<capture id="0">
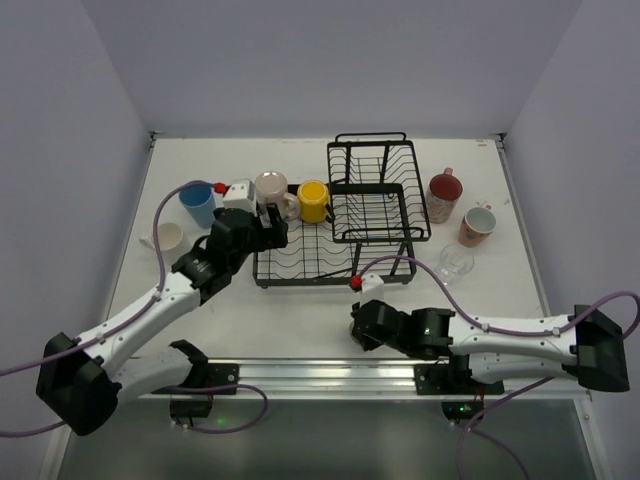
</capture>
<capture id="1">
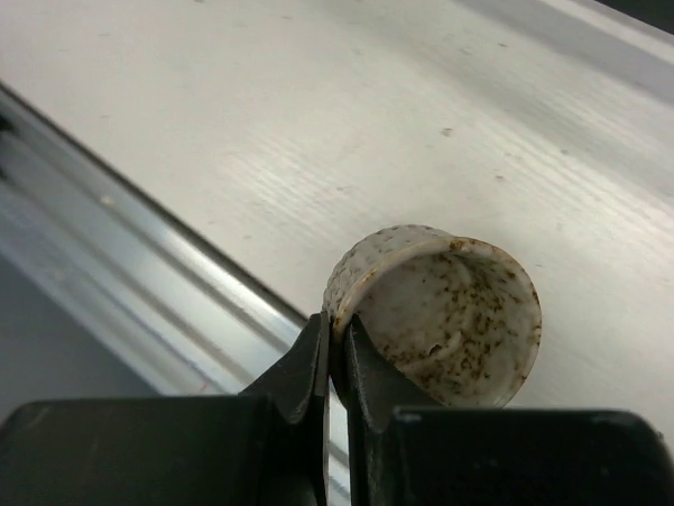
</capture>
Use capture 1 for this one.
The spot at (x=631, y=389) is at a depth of 7.3 in.
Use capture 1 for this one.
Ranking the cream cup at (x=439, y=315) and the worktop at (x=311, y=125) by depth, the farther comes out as the worktop.
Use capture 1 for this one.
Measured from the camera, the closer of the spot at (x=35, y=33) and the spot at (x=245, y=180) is the spot at (x=245, y=180).
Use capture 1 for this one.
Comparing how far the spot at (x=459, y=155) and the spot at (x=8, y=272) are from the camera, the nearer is the spot at (x=459, y=155).
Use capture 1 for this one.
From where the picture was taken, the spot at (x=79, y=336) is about 11.0 in away.
